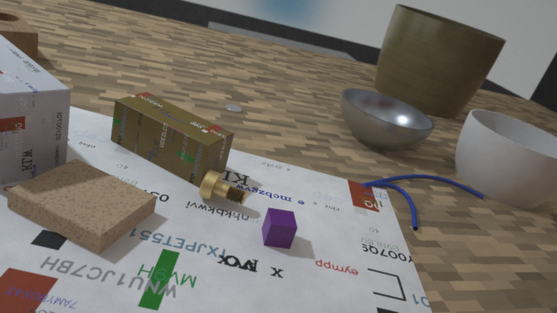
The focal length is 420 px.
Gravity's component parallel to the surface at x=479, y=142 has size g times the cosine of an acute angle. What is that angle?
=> approximately 4°
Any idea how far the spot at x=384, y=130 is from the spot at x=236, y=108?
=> approximately 18.2 cm
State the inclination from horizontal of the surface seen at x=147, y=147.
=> approximately 90°
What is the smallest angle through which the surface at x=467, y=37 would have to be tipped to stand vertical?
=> approximately 0°
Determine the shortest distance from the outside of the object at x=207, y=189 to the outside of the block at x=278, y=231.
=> approximately 2.2 cm
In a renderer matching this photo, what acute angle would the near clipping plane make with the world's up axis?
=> approximately 26°
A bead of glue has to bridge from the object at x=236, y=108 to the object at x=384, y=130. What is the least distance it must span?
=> approximately 12.7 cm
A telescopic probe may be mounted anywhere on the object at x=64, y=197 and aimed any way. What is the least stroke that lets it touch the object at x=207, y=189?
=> approximately 3.7 cm
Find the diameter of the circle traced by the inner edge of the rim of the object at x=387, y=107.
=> approximately 11.9 cm
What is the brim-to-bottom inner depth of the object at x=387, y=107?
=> approximately 4.2 cm
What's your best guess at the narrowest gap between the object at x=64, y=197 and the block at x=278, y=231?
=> approximately 8.0 cm
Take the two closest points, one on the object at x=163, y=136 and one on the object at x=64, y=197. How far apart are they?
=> approximately 5.1 cm
